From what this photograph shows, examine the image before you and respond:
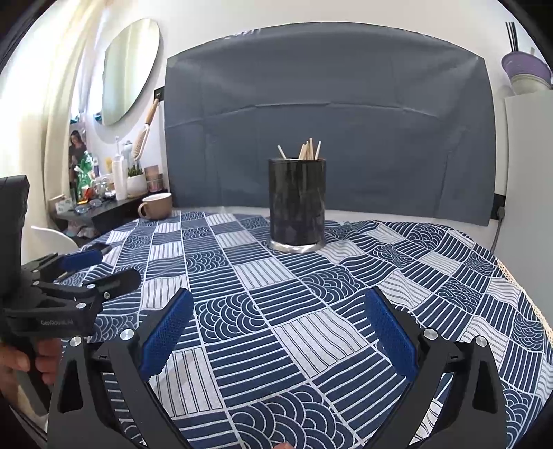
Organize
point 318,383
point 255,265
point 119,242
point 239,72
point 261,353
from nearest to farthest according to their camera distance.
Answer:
1. point 318,383
2. point 261,353
3. point 255,265
4. point 119,242
5. point 239,72

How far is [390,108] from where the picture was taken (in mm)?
456

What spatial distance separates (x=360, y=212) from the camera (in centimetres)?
58.8

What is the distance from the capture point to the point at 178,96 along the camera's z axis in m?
0.60

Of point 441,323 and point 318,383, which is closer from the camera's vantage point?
point 318,383

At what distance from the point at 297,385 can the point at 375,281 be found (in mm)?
199

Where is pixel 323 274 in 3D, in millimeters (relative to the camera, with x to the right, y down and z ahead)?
(71, 66, 312)

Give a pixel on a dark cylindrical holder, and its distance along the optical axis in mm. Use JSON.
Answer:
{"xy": [297, 204], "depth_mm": 360}

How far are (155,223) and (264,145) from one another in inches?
15.70

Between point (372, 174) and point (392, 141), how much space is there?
0.11 m

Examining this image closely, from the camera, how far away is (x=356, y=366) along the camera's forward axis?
156mm

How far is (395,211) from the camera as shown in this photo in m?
0.56

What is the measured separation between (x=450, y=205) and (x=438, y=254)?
28.3 centimetres

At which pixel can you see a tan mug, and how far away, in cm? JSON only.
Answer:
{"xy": [157, 206], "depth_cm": 57.0}

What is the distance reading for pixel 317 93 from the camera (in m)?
0.50

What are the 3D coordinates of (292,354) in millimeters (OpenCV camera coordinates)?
(16, 118, 177)

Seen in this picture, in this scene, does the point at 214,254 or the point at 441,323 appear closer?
the point at 441,323

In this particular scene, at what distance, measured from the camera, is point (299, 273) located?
31.7 centimetres

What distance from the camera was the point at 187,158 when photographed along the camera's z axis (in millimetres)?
676
